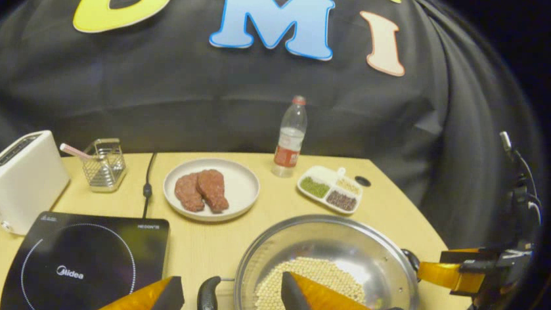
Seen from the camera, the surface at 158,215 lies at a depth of 33 centimeters.
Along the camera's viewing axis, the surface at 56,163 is 28 centimeters out.
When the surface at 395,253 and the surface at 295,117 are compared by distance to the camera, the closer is the surface at 395,253.
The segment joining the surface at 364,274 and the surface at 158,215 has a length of 39 centimeters.
